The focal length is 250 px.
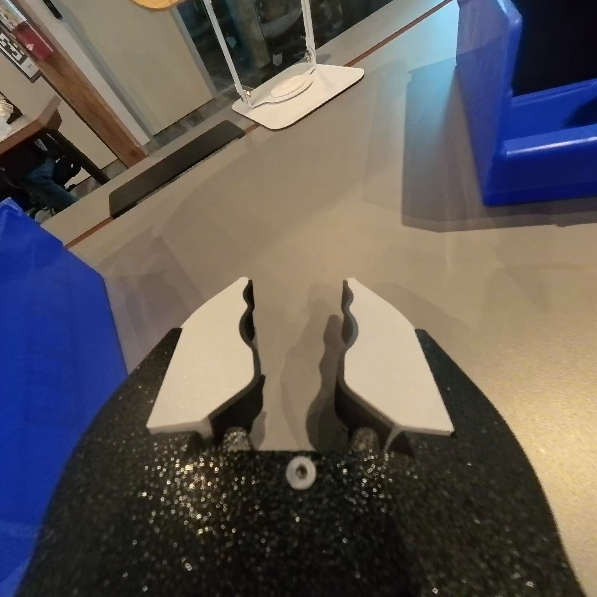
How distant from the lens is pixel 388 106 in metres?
0.305

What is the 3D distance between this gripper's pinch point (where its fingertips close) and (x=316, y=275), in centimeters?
5.9

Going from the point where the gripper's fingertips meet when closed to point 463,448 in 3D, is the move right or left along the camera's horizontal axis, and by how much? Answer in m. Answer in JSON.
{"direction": "right", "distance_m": 0.037}

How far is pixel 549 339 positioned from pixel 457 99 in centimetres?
27.3

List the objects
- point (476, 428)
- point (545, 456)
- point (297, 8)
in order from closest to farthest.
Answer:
point (476, 428), point (545, 456), point (297, 8)

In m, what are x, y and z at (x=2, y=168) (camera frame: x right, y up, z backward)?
(-1.350, 0.591, -1.143)

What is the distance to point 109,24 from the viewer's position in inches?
93.89

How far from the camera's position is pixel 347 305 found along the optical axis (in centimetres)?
12.3

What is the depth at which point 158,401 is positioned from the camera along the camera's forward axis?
6.7cm

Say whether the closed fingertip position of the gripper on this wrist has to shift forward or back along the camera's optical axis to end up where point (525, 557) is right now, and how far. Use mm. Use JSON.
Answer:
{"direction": "back", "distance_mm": 102}

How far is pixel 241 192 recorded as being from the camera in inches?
12.11

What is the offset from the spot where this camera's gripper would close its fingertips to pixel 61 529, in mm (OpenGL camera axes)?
(-43, -51, 99)

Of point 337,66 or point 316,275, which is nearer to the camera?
point 316,275

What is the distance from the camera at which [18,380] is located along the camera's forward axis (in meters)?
0.119

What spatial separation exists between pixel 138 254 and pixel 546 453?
37.9 centimetres

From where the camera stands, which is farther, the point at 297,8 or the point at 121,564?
the point at 297,8

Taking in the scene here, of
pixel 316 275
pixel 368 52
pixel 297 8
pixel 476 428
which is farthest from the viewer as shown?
pixel 297 8

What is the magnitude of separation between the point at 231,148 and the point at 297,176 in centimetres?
17.1

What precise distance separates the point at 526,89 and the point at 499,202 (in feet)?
0.494

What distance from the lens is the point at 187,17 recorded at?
2683mm

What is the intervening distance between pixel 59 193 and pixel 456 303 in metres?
2.328

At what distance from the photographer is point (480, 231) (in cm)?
17.5

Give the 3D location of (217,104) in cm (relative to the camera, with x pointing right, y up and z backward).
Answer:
(-95.1, 226.4, -293.0)

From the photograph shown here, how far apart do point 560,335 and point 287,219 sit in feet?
0.699

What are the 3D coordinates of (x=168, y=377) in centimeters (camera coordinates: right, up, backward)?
(-3.8, -2.3, -7.3)

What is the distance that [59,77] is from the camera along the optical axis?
5.210ft

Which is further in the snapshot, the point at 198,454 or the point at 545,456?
the point at 545,456
